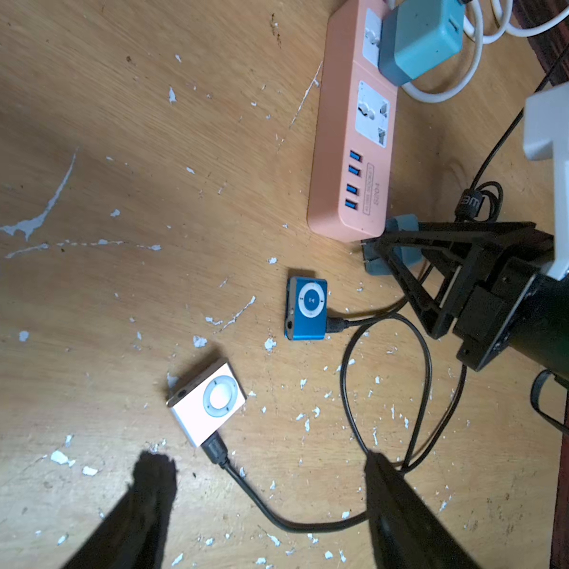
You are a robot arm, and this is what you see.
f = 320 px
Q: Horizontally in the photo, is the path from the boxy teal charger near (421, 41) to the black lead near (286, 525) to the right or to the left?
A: Left.
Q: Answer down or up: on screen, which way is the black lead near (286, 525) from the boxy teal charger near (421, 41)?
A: Down.
